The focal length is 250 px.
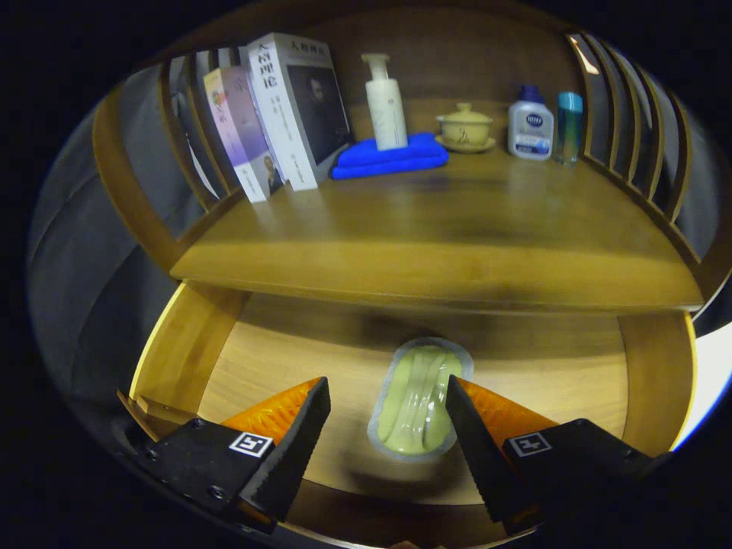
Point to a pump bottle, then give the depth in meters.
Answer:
(386,103), 0.236 meters

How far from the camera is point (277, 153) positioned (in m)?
0.245

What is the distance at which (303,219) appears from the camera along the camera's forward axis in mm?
225

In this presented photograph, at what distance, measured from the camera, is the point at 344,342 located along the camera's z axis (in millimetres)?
264

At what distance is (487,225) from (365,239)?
92 millimetres

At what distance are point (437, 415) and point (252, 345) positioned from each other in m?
0.243

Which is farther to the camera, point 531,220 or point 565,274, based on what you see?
point 531,220

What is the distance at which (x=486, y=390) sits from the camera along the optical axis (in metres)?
0.110

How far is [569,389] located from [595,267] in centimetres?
14.5

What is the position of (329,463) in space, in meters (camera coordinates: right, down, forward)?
(-0.042, 0.202, 0.167)

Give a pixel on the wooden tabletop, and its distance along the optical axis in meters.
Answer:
(433,229), 0.174 meters

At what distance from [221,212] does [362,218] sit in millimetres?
220

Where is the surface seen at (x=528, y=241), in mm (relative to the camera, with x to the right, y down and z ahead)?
(110, -28, 145)

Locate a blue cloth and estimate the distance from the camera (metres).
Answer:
(391,158), 0.255 metres

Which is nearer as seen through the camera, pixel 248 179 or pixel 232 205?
pixel 248 179

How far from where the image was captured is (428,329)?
24.9 cm

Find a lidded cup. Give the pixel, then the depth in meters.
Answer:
[464,126], 0.243 meters

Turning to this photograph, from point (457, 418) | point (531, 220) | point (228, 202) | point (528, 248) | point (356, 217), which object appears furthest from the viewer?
point (228, 202)

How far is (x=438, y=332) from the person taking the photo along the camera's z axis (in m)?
0.244

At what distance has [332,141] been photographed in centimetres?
28.9

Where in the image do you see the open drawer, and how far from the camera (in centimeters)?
(189, 351), 23.8 centimeters

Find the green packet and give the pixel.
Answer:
(419,396)

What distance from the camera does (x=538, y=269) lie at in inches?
4.96
